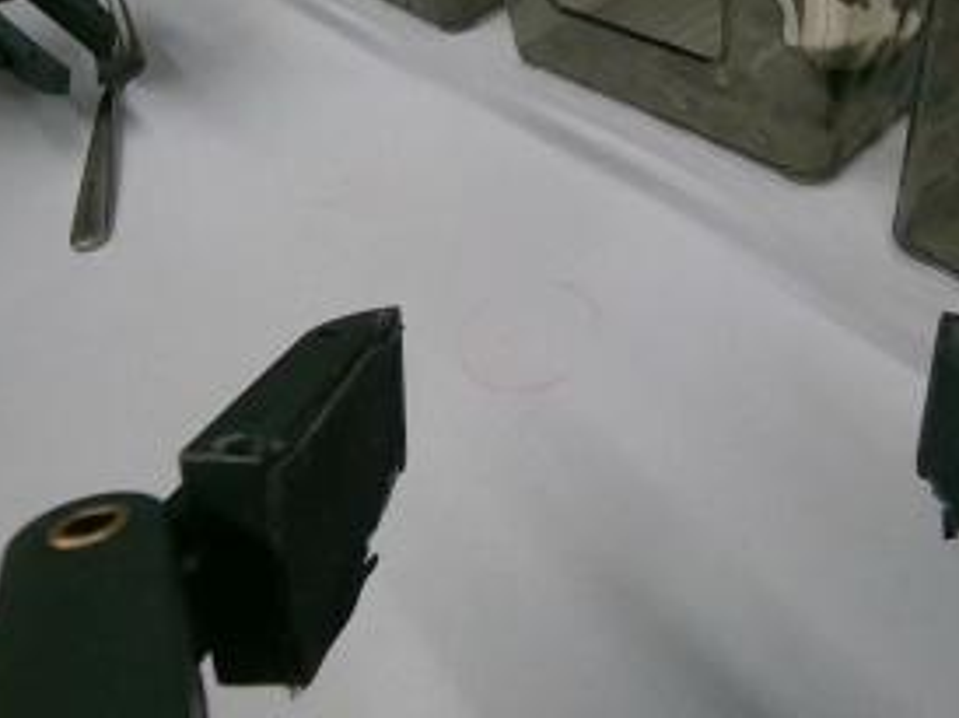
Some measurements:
<question>Can you estimate how wide the faint pencilled circle near (x=533, y=327) actually is (cm)?</question>
<answer>3.7</answer>
<question>Which of the two, the faint pencilled circle near (x=533, y=327) or the fork, is further from the camera?</question>
<answer>fork</answer>
